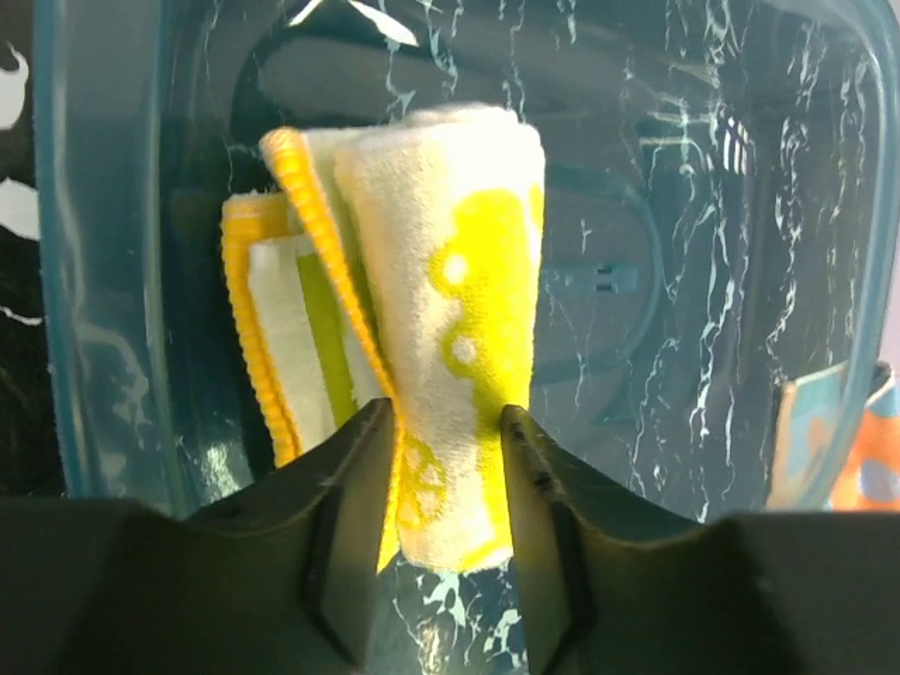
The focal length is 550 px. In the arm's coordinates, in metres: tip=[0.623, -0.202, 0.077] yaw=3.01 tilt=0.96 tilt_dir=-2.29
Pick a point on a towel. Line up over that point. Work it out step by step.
Towel: at (436, 193)
Going straight down, the gripper lands at: (444, 413)
Offset right in the picture ≈ -0.006 m
Offset up in the picture ≈ 0.057 m
Picture right, in the arm's axes = (cos(yaw), sin(yaw)) = (cos(3.01), sin(3.01)) = (-0.991, 0.131)
Picture up, in the arm's axes = (-sin(yaw), cos(yaw)) = (-0.131, -0.991)
Move = offset right × picture right + offset up × picture up = -0.006 × (-0.991, 0.131) + 0.057 × (-0.131, -0.991) = (-0.002, -0.057) m
New position = tip + move = (0.623, -0.202) + (-0.002, -0.057) = (0.621, -0.259) m
Length of the move = √((-0.002)² + (-0.057)²) = 0.057 m
Lined up before the move (within 0.02 m)? 0.057 ≥ 0.02, so no
